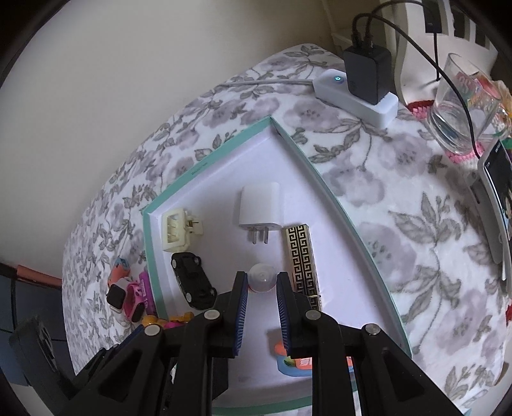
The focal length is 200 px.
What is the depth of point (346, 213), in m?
0.15
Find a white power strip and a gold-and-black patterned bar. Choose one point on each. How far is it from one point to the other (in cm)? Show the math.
White power strip: pixel (355, 95), depth ≈ 17.9 cm
Gold-and-black patterned bar: pixel (302, 259), depth ≈ 16.7 cm
Gap across the image ≈ 20.2 cm
Depth gap = 17.9 - 16.7 = 1.2 cm
Distance = √(gap across the image² + depth gap²) = √(20.2² + 1.2²) = 20.2 cm
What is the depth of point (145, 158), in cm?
37.4
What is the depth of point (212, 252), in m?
0.23
